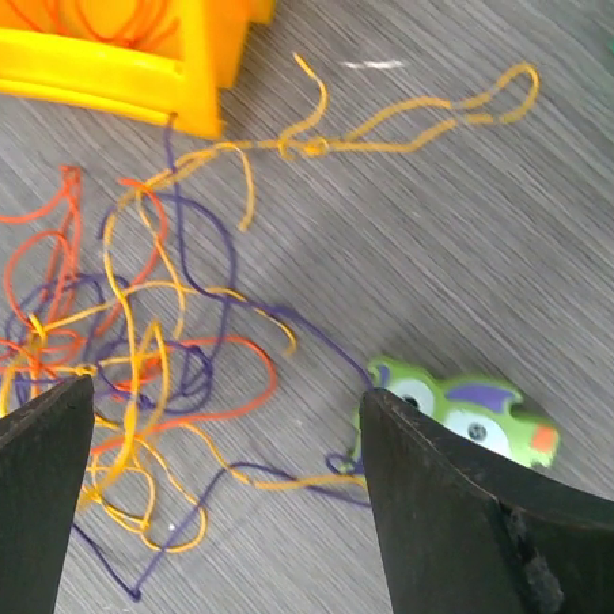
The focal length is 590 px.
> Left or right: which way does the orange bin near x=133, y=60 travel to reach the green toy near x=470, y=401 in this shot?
right
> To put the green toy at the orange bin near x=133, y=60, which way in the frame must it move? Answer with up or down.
up
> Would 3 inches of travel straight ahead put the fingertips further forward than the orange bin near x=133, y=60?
nope
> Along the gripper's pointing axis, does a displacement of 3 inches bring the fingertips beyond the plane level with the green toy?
yep
